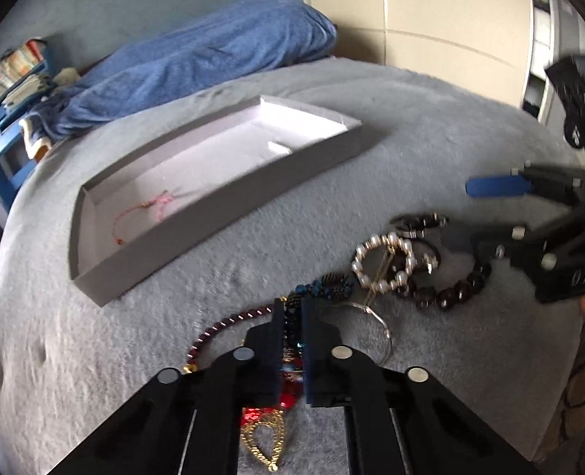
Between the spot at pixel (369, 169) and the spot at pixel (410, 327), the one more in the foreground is the spot at pixel (410, 327).
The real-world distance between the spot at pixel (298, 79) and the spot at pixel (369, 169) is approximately 51.1 centimetres.
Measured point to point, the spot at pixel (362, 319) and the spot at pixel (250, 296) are 6.7 centimetres apart.
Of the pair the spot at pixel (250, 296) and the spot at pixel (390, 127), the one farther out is the spot at pixel (390, 127).
